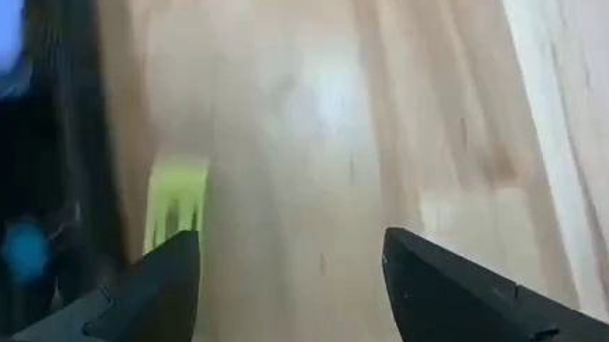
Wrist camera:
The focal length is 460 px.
Operator: closest to cam between the surface at (430,341) and the surface at (491,255)? Tell me briefly.
Robot: The surface at (430,341) is nearer the lens.
Operator: Give me the depth of the surface at (592,180). Measure in inches. Tell me briefly.
Robot: 6.5 in, roughly.
Operator: How far would I have to move to get from the surface at (592,180) to the surface at (491,255) in a straight line? Measure in inches. Tell me briefly.
Robot: roughly 1.7 in
Operator: Where along the depth axis is the surface at (220,303), counting from the camera? Measure in inches. Tell me briefly.
Robot: It's 6.2 in away.
